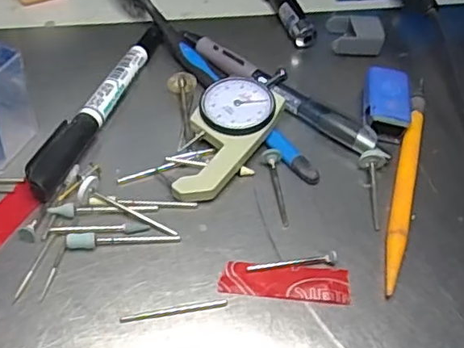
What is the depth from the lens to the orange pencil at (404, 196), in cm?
26.9
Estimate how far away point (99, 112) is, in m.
0.278
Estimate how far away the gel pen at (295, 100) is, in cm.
29.8
